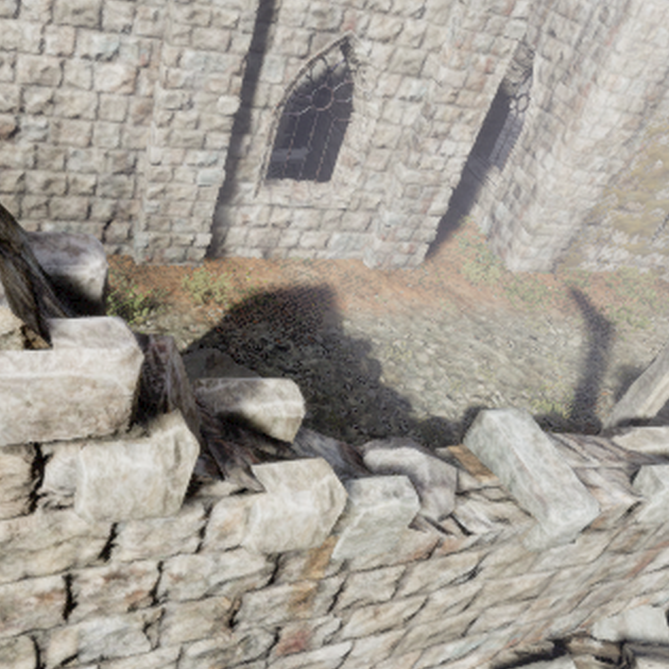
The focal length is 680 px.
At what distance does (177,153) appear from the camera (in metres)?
11.2

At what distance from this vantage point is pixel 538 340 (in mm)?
14024

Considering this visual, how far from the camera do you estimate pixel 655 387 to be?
827 centimetres

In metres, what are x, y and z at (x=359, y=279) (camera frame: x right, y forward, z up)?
(0.46, 14.16, 1.18)

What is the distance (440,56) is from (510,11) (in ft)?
4.40

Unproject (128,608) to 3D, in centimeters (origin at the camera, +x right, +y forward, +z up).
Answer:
(-97, 314, -127)

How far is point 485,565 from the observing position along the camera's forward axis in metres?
4.34

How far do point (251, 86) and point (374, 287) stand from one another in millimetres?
4801

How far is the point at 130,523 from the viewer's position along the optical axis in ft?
9.00

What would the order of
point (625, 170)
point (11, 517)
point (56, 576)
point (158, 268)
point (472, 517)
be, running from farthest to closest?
point (625, 170) → point (158, 268) → point (472, 517) → point (56, 576) → point (11, 517)

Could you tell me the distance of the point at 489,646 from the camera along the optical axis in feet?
17.8

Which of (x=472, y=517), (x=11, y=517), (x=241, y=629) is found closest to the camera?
(x=11, y=517)

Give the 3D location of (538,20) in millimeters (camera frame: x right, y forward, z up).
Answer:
(4715, 16162, 7430)

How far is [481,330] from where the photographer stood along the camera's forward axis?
45.2ft

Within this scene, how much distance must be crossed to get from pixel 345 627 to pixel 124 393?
267cm

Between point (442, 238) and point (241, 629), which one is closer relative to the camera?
point (241, 629)

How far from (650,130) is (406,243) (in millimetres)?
5801

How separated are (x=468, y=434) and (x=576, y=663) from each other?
7.80 ft

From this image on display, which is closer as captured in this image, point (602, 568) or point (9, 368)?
point (9, 368)

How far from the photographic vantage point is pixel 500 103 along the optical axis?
17.8m

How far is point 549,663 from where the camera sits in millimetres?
5435

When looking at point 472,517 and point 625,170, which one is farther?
point 625,170

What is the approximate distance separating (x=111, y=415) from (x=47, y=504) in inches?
21.5
